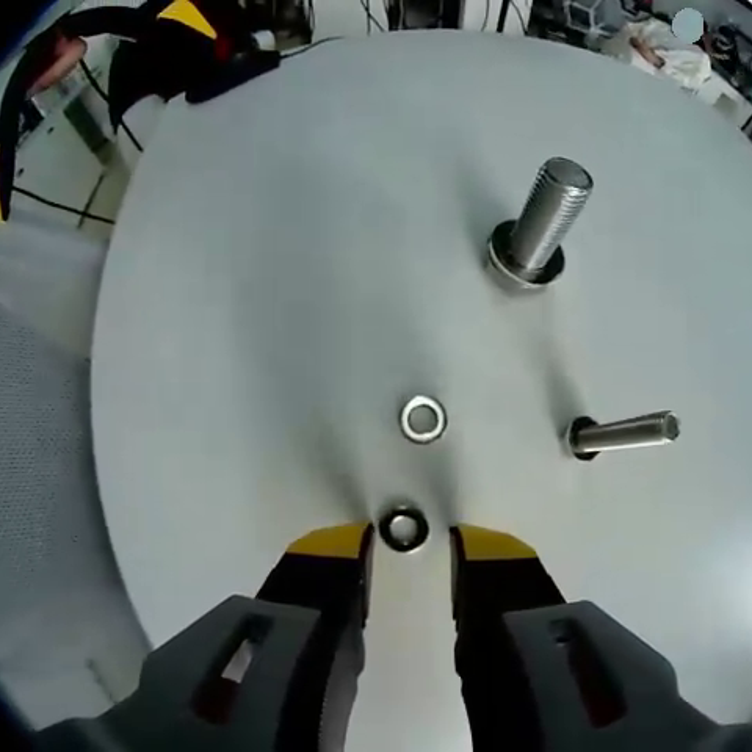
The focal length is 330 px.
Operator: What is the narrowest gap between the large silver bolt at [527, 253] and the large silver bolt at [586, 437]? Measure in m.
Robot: 0.057
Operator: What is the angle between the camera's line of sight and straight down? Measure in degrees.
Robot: 15
